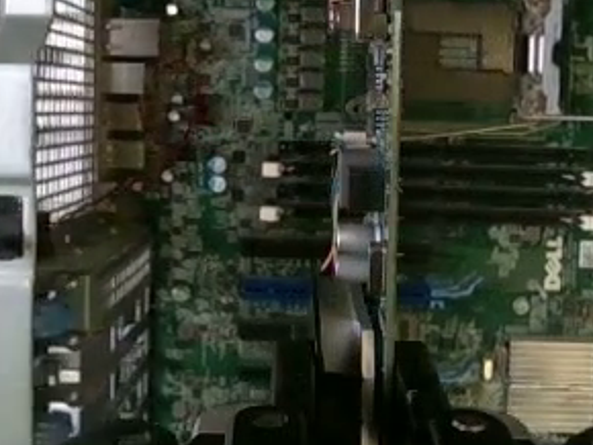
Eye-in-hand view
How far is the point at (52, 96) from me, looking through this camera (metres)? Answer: 0.284 metres.
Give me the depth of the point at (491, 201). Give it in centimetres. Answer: 38.3 centimetres.
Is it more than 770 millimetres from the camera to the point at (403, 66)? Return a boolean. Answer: False
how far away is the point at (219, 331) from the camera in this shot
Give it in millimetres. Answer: 401 millimetres.
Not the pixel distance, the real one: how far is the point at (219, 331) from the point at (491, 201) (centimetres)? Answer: 14.6 centimetres.
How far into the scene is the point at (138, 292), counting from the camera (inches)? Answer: 14.3 inches.
